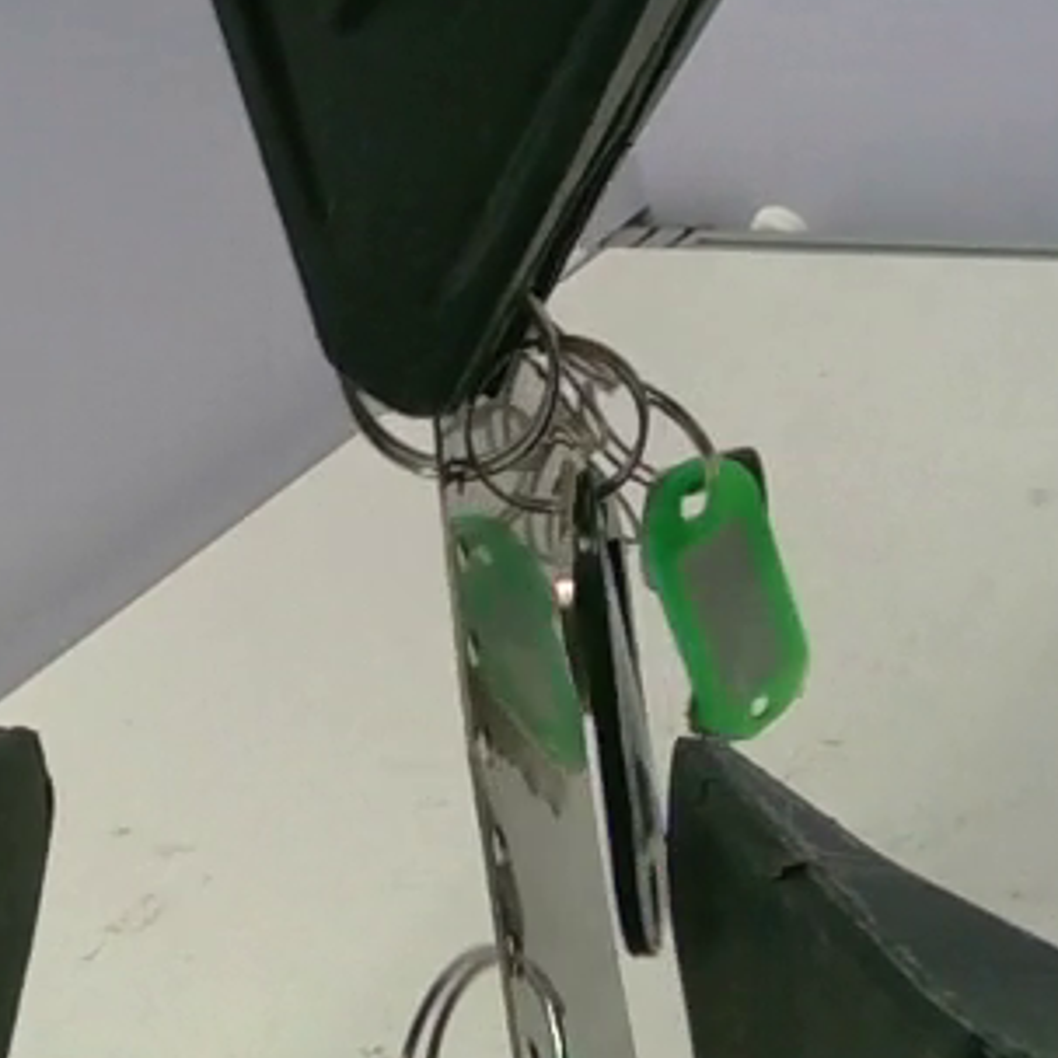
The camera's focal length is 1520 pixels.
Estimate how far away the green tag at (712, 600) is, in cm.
14.1
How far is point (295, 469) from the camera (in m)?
0.87
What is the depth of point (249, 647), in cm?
68.9
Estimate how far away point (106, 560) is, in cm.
80.4
